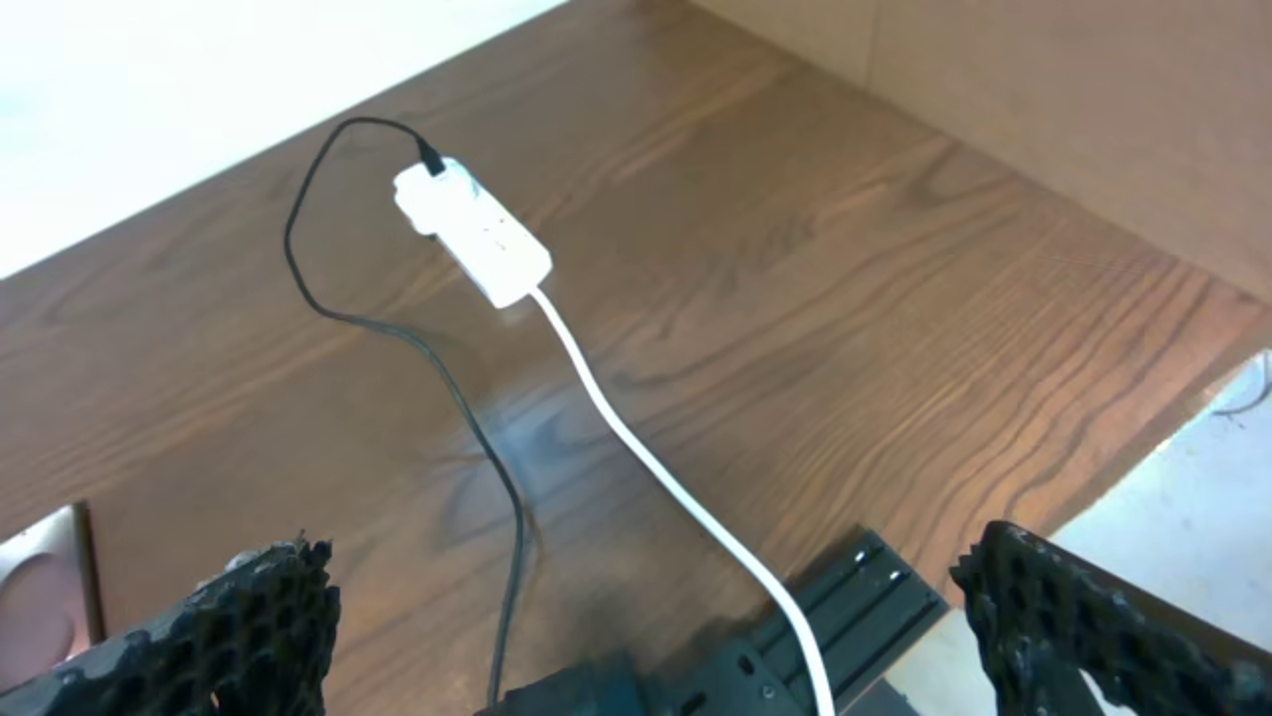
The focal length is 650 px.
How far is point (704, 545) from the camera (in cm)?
41.9
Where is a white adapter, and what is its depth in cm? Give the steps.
Location: (452, 209)
Edge pixels: (448, 250), (496, 201)
Size in the image = sqrt((496 - 448)^2 + (250 - 201)^2) = 69 px
Real size: about 6.5 cm
Distance = focal length * real size / size in the image = 650 * 6.5 / 69 = 61.2 cm
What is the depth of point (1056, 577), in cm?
7.4
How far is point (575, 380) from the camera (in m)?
0.505
